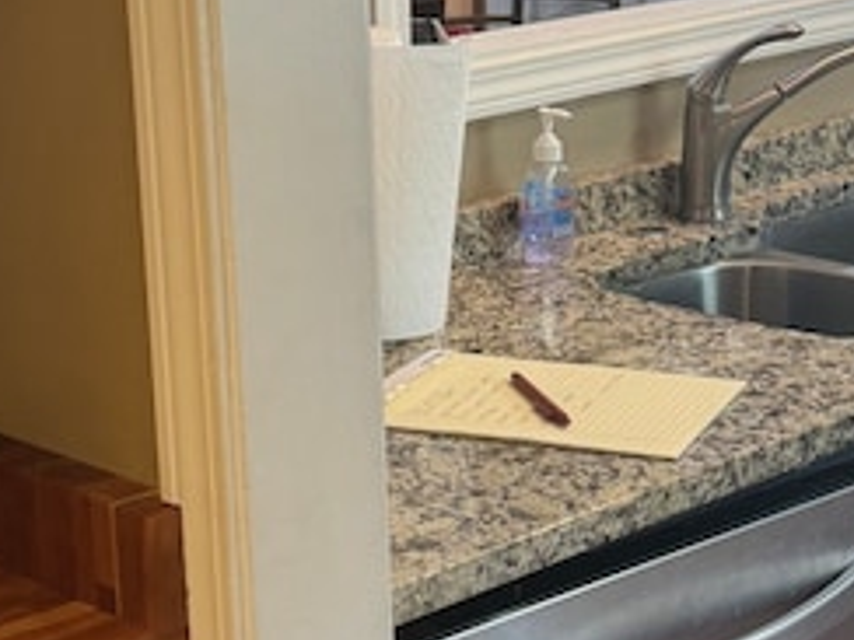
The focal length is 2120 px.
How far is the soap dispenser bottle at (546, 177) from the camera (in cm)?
228.5
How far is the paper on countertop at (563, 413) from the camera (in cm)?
178.4
